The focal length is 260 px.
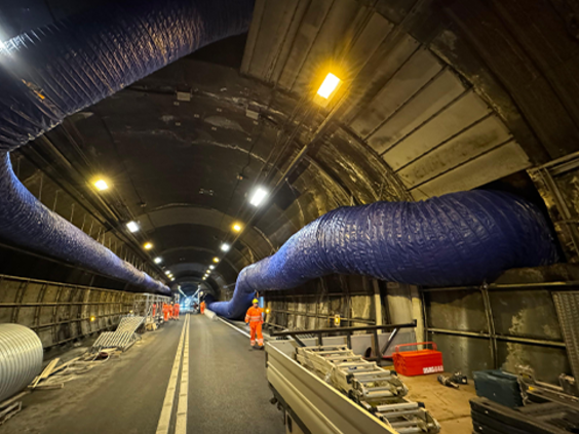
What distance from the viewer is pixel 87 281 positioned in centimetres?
1103

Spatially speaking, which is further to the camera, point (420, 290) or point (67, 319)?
point (67, 319)

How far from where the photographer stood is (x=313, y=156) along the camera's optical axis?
6.27m

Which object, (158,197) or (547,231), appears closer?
(547,231)

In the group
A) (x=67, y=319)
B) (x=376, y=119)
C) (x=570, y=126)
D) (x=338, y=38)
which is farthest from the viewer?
(x=67, y=319)

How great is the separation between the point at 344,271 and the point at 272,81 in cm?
370

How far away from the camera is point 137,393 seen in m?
4.93

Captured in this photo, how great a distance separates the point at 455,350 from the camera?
16.1ft

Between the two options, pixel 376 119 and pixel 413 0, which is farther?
pixel 376 119

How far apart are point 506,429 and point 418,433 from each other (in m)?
0.99

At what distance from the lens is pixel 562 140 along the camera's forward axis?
3.28m

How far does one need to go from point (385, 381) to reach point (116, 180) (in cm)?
834

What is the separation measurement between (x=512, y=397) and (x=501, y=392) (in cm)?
8

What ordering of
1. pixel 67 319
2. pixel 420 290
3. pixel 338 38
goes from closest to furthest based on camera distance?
pixel 338 38 → pixel 420 290 → pixel 67 319

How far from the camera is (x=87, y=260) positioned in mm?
6808

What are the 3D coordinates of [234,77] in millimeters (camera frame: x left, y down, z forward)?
(1073, -2649, 4944)

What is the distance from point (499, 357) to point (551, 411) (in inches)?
123

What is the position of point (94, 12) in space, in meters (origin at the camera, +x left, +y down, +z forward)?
(2.00, -2.09, 2.55)

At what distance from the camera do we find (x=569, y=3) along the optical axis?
8.64 feet

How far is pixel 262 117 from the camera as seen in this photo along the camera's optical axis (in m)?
5.77

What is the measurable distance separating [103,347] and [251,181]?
7.93 meters

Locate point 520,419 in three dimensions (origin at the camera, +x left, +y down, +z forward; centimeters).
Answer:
(-117, 103, 144)

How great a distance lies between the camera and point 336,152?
19.0 ft
